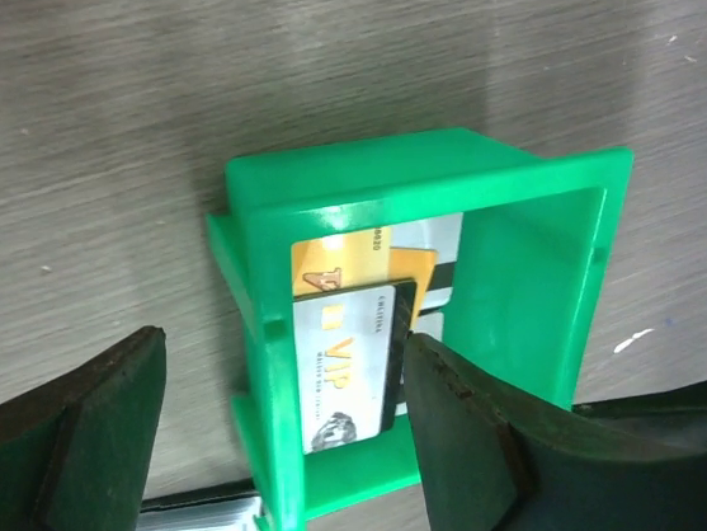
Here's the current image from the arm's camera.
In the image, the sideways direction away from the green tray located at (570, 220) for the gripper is left.
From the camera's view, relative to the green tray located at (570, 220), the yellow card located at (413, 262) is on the left.
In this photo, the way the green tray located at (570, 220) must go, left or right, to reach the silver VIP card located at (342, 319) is left.
